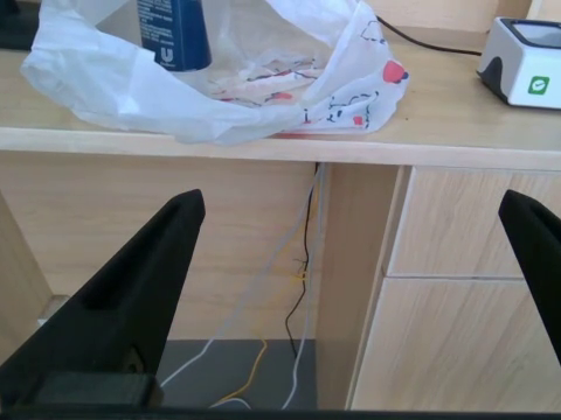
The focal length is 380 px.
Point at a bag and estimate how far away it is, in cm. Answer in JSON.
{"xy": [246, 82], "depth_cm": 38.9}
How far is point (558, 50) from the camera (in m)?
0.368
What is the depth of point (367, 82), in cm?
33.0
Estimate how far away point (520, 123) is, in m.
0.361
